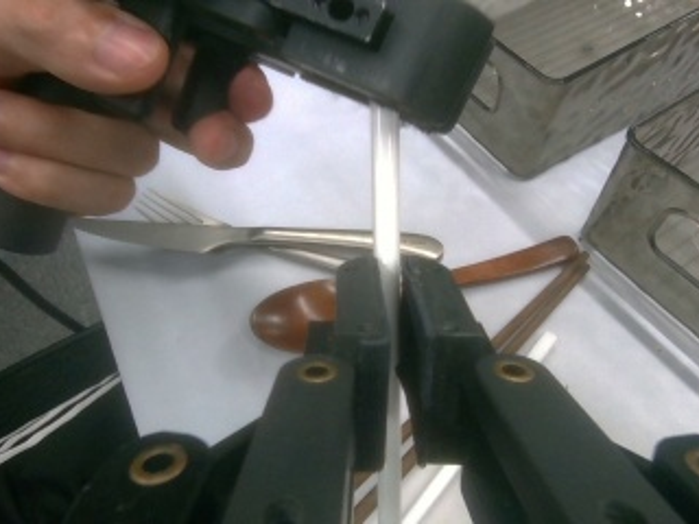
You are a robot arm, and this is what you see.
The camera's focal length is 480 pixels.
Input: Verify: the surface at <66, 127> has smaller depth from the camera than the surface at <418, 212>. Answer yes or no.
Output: Yes.
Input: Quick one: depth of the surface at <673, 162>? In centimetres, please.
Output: 28.1
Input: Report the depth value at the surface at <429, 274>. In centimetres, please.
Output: 9.6
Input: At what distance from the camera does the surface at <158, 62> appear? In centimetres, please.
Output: 12.2
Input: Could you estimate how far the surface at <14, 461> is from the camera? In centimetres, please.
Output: 28.4
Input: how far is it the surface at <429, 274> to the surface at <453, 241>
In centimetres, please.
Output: 19.2
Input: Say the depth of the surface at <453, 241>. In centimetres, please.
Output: 28.2
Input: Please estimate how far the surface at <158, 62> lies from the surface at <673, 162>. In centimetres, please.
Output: 29.0
